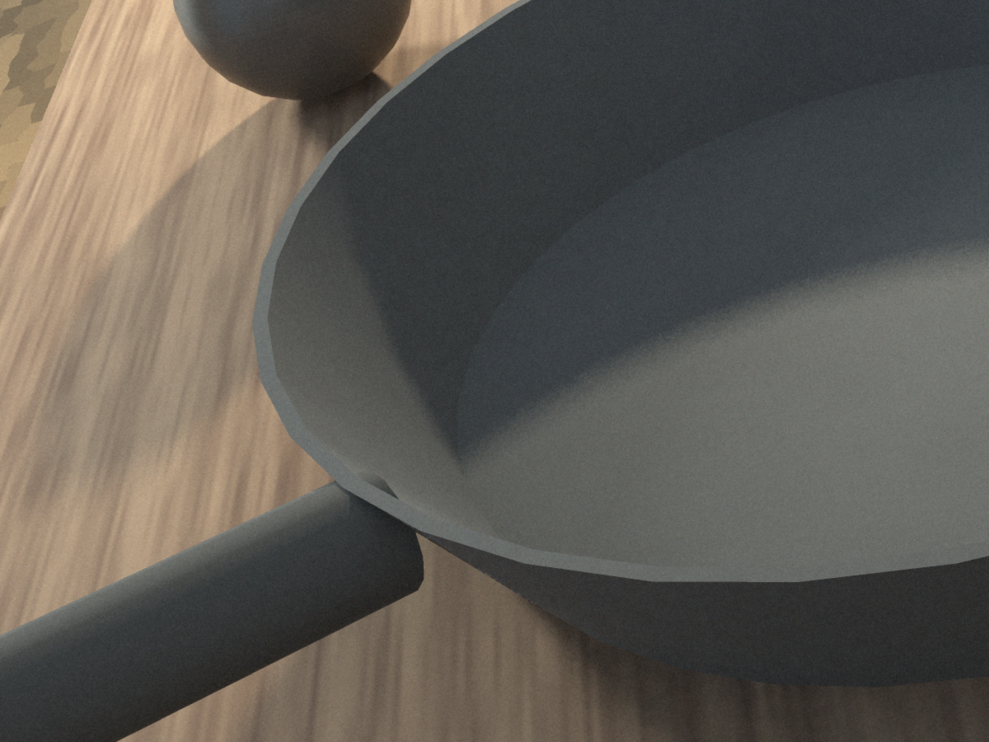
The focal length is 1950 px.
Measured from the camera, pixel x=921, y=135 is 16.8 in away.
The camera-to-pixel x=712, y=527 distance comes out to 13.4 in.
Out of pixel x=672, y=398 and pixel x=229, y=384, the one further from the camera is pixel x=229, y=384.
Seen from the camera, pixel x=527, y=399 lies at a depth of 15.3 in.
